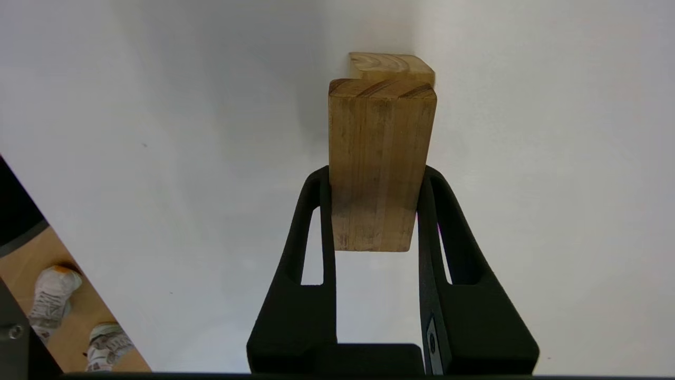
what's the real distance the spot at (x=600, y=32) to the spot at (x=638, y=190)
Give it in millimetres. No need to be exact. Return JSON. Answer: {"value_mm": 121}
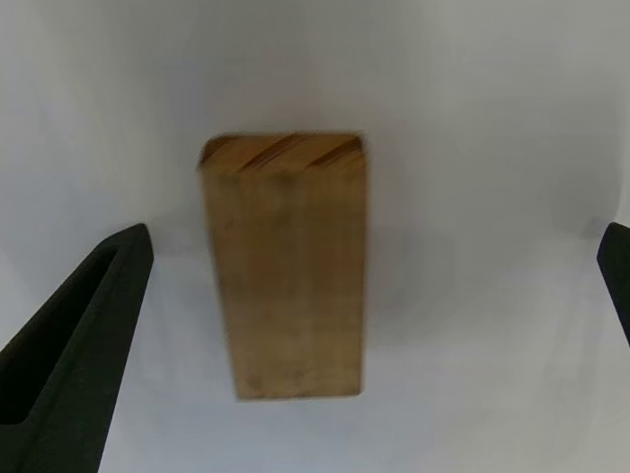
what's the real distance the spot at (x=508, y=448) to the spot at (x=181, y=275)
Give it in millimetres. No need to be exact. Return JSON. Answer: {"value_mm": 141}
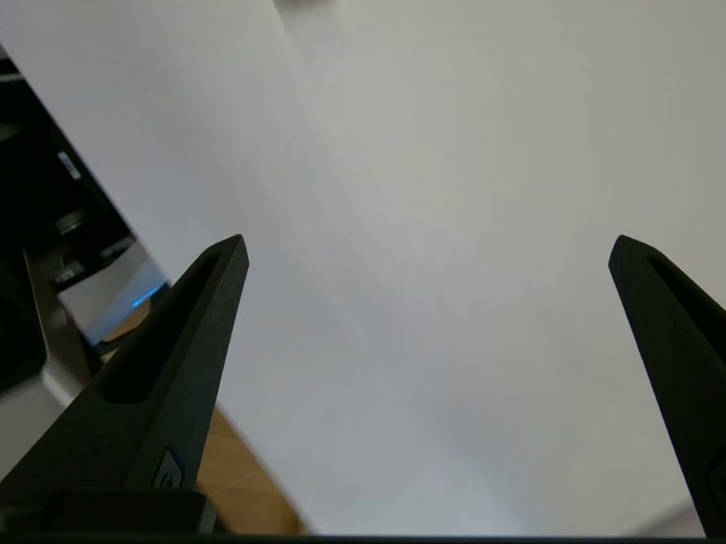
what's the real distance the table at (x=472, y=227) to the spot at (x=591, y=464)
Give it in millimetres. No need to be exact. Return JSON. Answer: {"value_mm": 292}
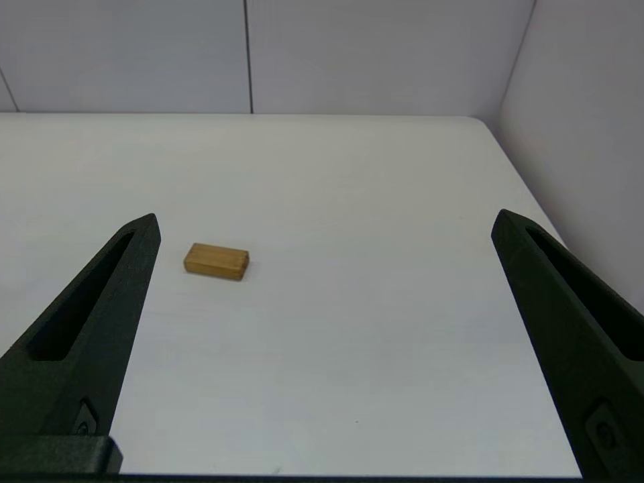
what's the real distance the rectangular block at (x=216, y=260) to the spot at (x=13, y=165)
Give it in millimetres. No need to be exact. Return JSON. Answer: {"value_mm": 378}
